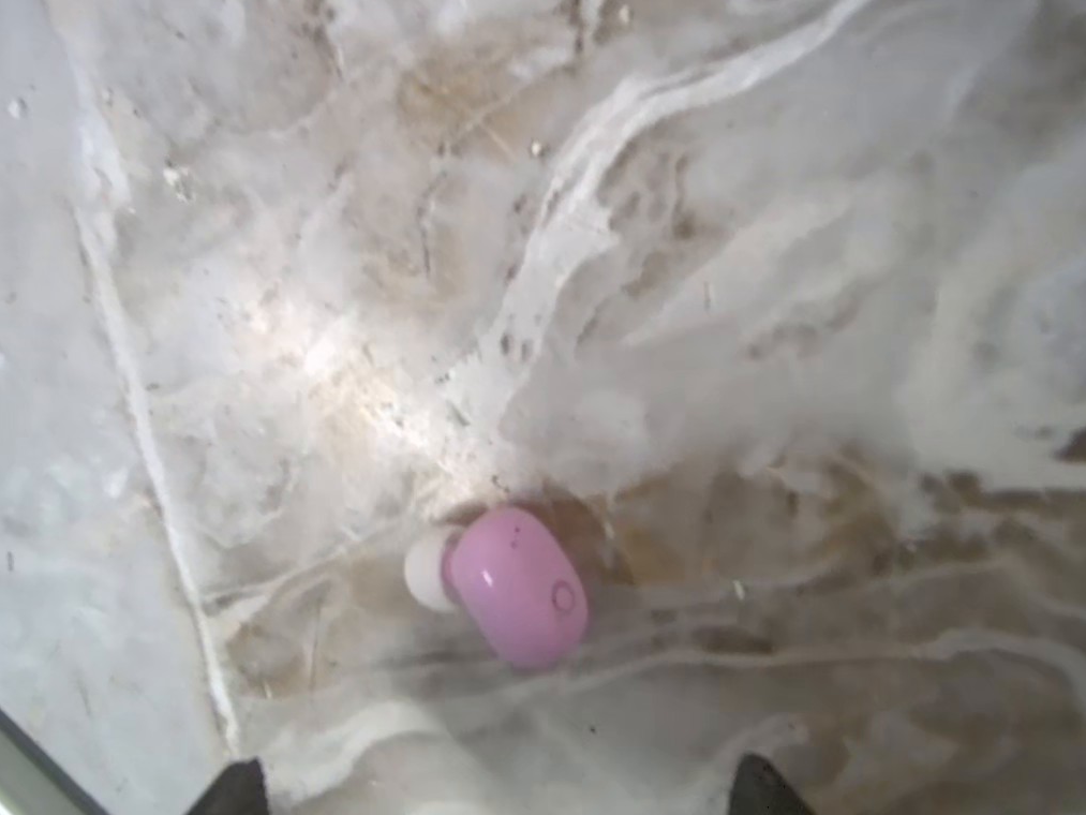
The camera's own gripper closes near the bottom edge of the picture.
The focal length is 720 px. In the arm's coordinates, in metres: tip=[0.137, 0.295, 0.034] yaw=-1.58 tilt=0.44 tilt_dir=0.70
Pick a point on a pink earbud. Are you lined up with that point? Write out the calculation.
Pink earbud: at (495, 566)
Spot straight below the gripper: (541, 714)
Offset right in the image ≈ -0.003 m
Offset up in the image ≈ 0.027 m
Image right, in the arm's axes = (cos(yaw), sin(yaw)) = (cos(-1.58), sin(-1.58)) = (-0.009, -1.000)
Image up, in the arm's axes = (-sin(yaw), cos(yaw)) = (1.000, -0.009)
Move = offset right × image right + offset up × image up = -0.003 × (-0.009, -1.000) + 0.027 × (1.000, -0.009) = (0.027, 0.003) m
New position = tip + move = (0.137, 0.295) + (0.027, 0.003) = (0.164, 0.298) m
Distance to move = √(0.027² + 0.003²) = 0.027 m
Lined up (within 0.02 m)? 0.027 ≥ 0.02, so no
